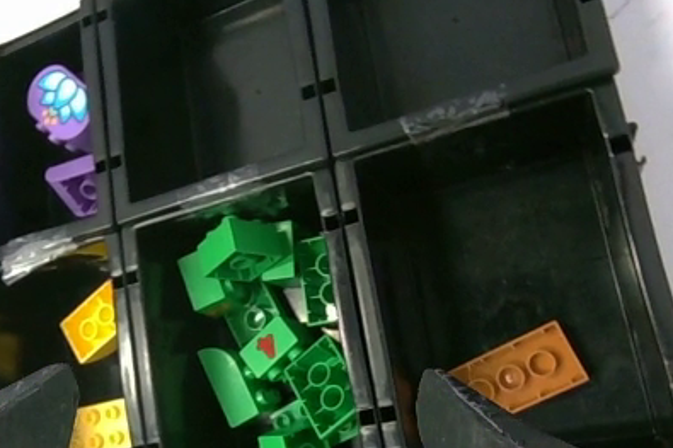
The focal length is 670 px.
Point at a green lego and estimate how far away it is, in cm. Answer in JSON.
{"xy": [244, 397], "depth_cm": 36.3}
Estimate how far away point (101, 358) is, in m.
0.44
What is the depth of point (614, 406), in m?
0.32
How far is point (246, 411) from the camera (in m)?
0.36
